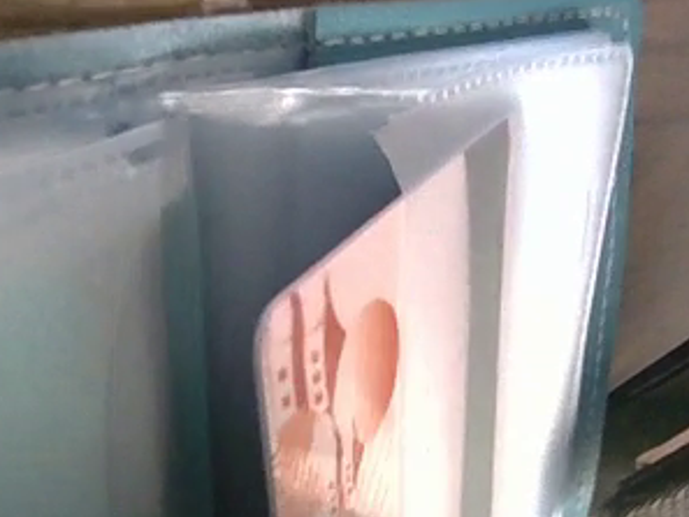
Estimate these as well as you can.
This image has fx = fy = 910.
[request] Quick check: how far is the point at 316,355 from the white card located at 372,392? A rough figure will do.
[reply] 1 centimetre
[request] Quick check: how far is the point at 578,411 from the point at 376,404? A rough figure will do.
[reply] 6 centimetres
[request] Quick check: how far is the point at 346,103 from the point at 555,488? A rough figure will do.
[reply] 7 centimetres
